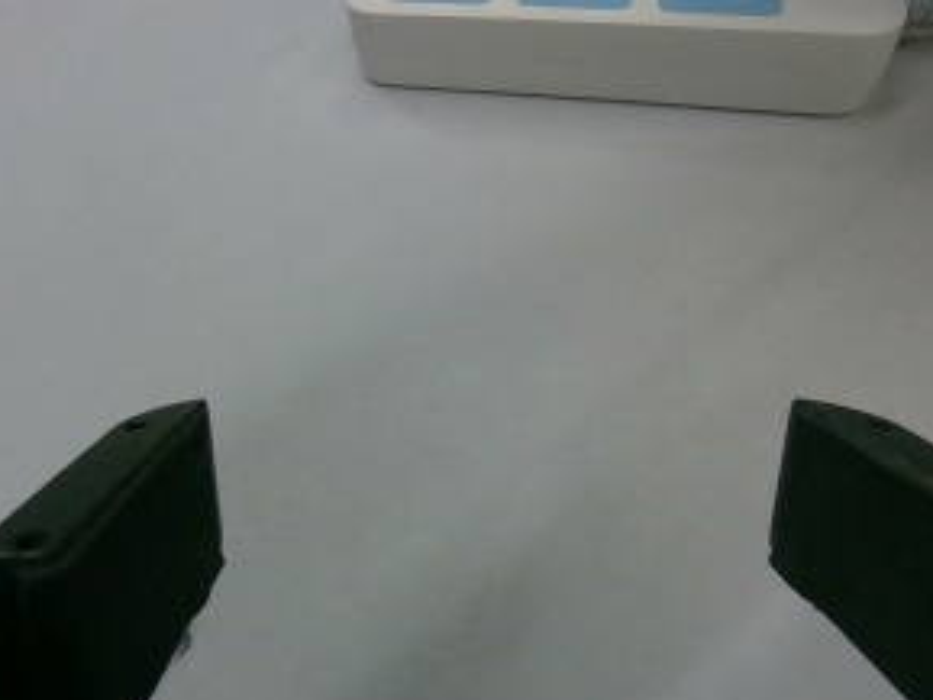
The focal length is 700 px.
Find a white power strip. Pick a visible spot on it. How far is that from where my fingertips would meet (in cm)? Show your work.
Where the fingertips would meet: pixel (502, 434), depth ≈ 11.4 cm
White power strip: pixel (753, 56), depth ≈ 20.5 cm
Forward = object depth - fingertip depth = 20.5 - 11.4 = 9.1 cm
Right of the fingertips ≈ 8.2 cm
Down from the fingertips ≈ -10.5 cm
Distance = sqrt(forward^2 + right^2 + down^2) = sqrt(9.1^2 + 8.2^2 + (-10.5)^2) = 16.1 cm
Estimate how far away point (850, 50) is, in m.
0.198
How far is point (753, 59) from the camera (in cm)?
20.7
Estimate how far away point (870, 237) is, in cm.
19.4
